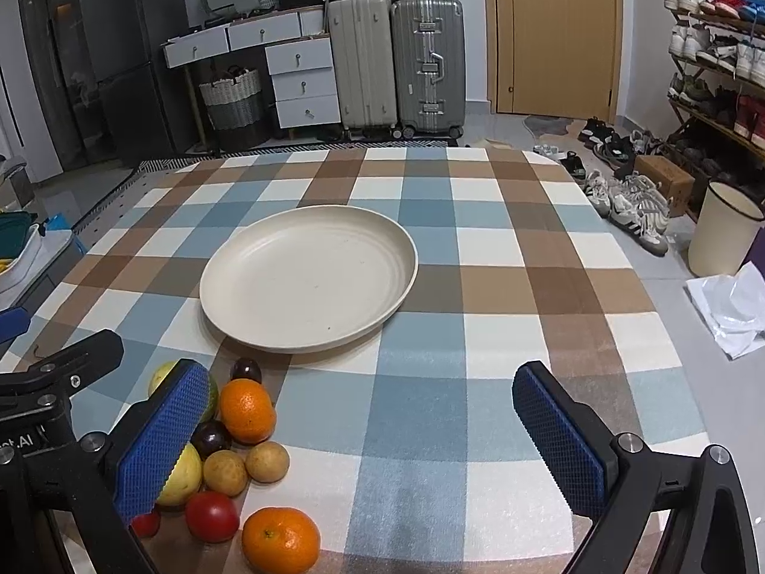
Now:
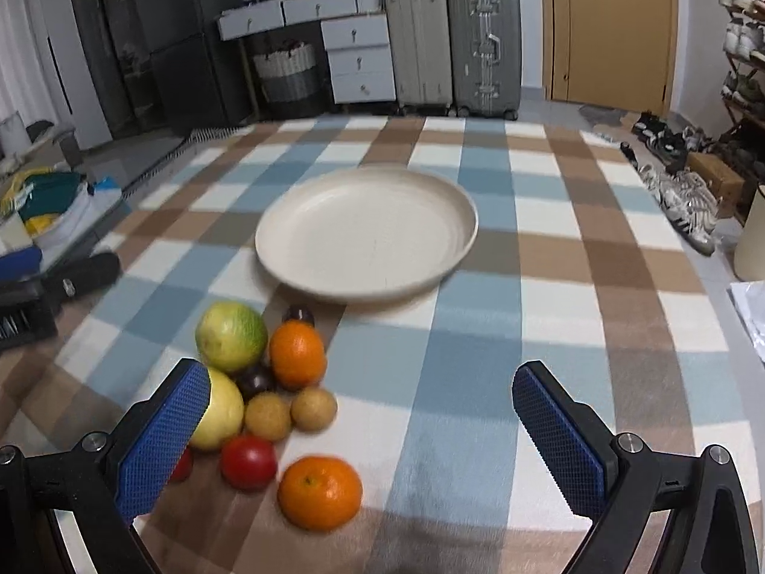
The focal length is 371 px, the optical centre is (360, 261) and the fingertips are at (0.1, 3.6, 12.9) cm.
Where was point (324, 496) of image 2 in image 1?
[284, 547]
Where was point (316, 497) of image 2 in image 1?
[276, 548]
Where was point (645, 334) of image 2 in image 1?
[593, 359]
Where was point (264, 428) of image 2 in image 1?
[222, 484]
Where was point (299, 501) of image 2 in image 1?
[261, 553]
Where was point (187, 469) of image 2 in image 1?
[155, 525]
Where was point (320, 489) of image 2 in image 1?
[279, 541]
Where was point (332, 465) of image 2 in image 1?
[288, 516]
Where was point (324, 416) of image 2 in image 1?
[277, 470]
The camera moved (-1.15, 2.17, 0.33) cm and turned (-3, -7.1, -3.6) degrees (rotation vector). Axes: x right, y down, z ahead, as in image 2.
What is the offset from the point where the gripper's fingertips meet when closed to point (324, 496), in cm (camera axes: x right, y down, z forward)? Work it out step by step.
Match in image 1: (284, 547)
Lens distortion: too large to triangulate
Estimated depth ≈ 15.0 cm
Right of the camera ≈ -1.7 cm
Down from the camera ≈ 11.2 cm
From the fingertips = (right, down, depth) − fingertips = (-1.7, 11.2, 15.0) − (0.1, 3.6, 12.9) = (-1.8, 7.6, 2.1) cm
Between the fingers? no
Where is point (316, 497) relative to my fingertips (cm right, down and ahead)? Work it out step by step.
Match in image 1: (276, 548)
Lens distortion: too large to triangulate
Estimated depth ≈ 14.9 cm
Right of the camera ≈ -2.1 cm
Down from the camera ≈ 11.2 cm
From the fingertips = (right, down, depth) − fingertips = (-2.1, 11.2, 14.9) − (0.1, 3.6, 12.9) = (-2.2, 7.6, 2.0) cm
Between the fingers? no
